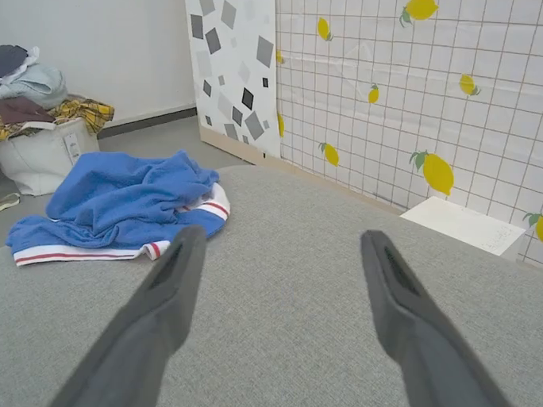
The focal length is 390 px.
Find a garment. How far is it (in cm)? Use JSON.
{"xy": [122, 208], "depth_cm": 42.5}
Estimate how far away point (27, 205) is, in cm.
135.0
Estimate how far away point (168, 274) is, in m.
0.101
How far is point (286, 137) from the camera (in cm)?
131.6
